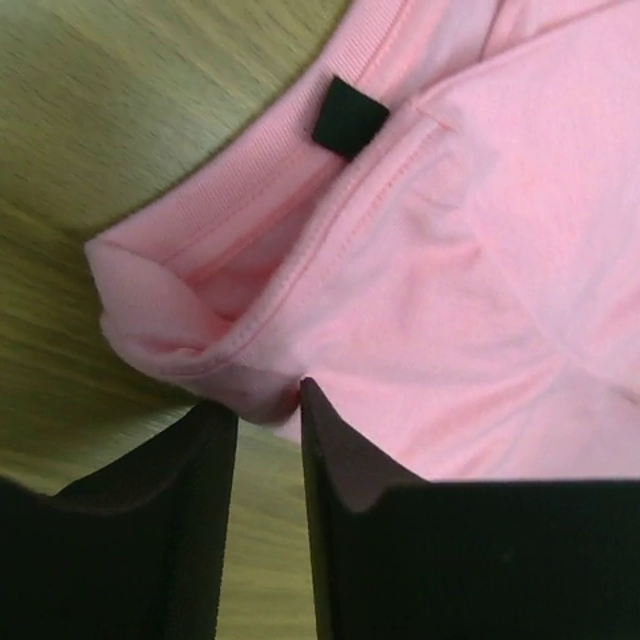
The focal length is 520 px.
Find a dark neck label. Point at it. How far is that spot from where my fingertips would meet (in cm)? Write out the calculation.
Where the fingertips would meet: at (267, 384), depth ≈ 14.9 cm
Dark neck label: at (348, 114), depth ≈ 12.6 cm
Forward = object depth − fingertip depth = 12.6 − 14.9 = -2.3 cm
Right of the fingertips ≈ 2.1 cm
Down from the fingertips ≈ -6.8 cm
Total distance = √(forward² + right² + down²) = √((-2.3)² + 2.1² + (-6.8)²) = 7.5 cm
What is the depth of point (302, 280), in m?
0.133
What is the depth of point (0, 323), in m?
0.118
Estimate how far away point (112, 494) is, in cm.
7.2
